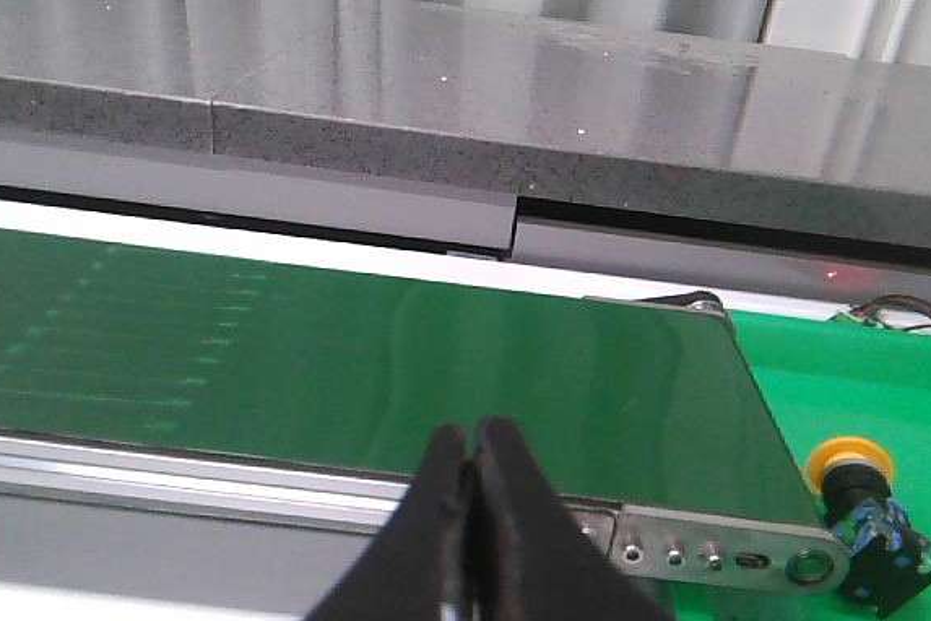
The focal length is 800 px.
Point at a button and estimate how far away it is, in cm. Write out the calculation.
Position in the image: (866, 512)
Edge pixels: (825, 443), (904, 605)
Apparent size = sqrt((904 - 825)^2 + (605 - 443)^2) = 180 px
Real size ≈ 7.8 cm
Distance from the camera = focal length * real size / apparent size = 800 * 7.8 / 180 = 34.7 cm
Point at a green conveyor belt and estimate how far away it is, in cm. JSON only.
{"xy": [361, 366], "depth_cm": 33.6}
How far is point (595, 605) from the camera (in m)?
0.07
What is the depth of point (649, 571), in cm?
28.0
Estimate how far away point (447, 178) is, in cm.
56.8
